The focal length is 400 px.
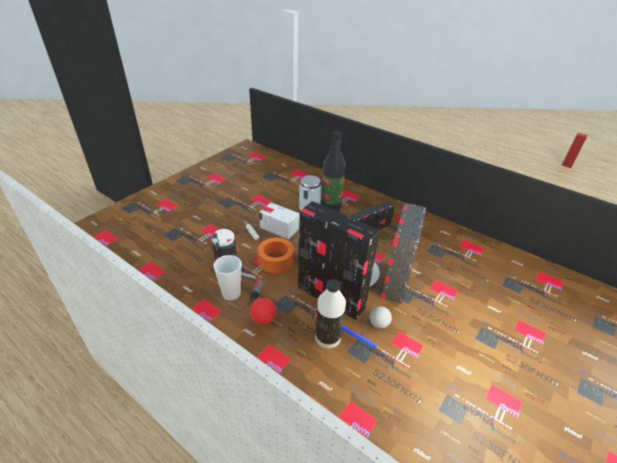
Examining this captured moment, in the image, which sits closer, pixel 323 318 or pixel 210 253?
pixel 323 318

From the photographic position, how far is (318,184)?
4.540 feet

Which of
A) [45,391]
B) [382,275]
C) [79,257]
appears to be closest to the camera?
[79,257]

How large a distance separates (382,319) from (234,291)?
0.410m

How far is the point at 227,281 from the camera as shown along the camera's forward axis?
1064mm

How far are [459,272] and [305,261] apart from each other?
0.509m

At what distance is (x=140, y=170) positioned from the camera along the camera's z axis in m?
2.151

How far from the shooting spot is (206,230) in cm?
136.3

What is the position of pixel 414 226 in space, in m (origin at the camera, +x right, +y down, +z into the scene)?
(0.277, -0.013, 1.038)

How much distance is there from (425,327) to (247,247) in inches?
23.63

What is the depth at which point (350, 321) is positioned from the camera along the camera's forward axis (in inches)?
42.52

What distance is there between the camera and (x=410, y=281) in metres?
1.205

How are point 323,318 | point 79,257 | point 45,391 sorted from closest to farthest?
point 323,318 → point 79,257 → point 45,391

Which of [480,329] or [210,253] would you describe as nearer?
[480,329]

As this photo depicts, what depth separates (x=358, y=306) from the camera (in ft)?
3.440

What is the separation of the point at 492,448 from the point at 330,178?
0.890m

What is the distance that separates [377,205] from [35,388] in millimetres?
1532

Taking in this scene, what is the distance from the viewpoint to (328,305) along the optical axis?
0.922 m

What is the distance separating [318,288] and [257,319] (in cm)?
19.1

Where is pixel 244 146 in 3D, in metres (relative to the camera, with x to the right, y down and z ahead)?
(-0.300, -0.398, 1.851)

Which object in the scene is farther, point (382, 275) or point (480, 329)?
point (382, 275)

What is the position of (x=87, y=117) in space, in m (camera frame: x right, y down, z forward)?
(-1.240, -0.638, 2.227)

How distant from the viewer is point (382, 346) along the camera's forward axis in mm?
1022
